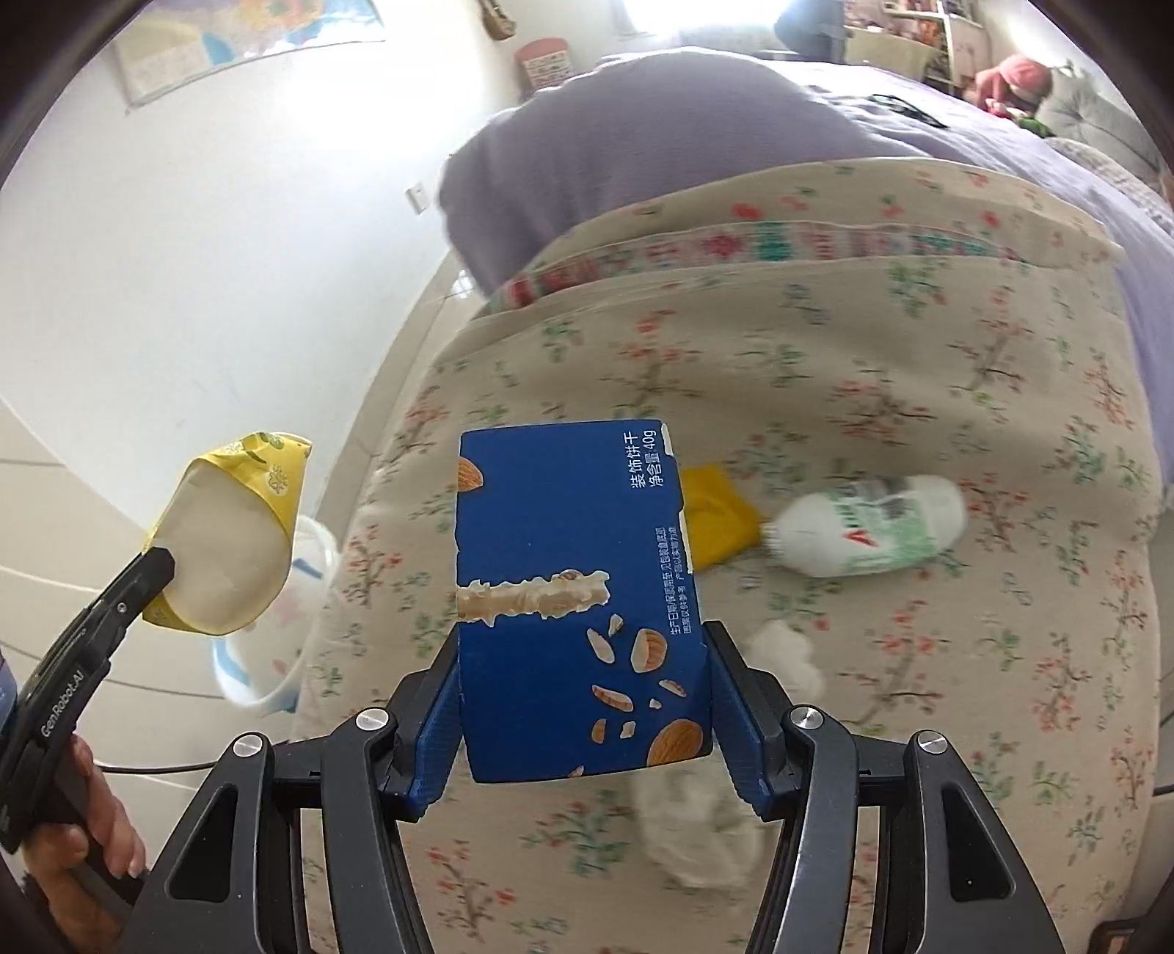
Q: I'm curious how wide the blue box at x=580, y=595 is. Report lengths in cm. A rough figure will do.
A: 6 centimeters
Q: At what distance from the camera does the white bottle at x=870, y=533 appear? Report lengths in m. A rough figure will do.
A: 0.19 meters
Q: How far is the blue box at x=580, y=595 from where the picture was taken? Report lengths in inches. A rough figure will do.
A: 4 inches
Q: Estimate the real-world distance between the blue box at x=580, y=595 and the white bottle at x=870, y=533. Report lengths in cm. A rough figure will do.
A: 16 centimeters
